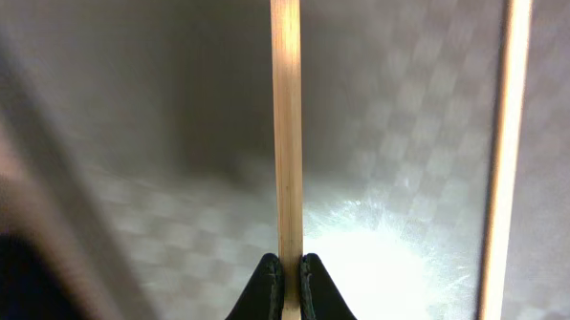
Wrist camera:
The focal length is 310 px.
lens-to-pixel (475,154) distance: 158 millimetres
pixel (498,91) observed depth: 155 millimetres
camera-to-pixel (434,134) distance: 157 millimetres
sensor-to-pixel (327,158) distance: 158 millimetres
pixel (43,202) camera distance: 161 millimetres
pixel (371,225) camera distance: 161 millimetres
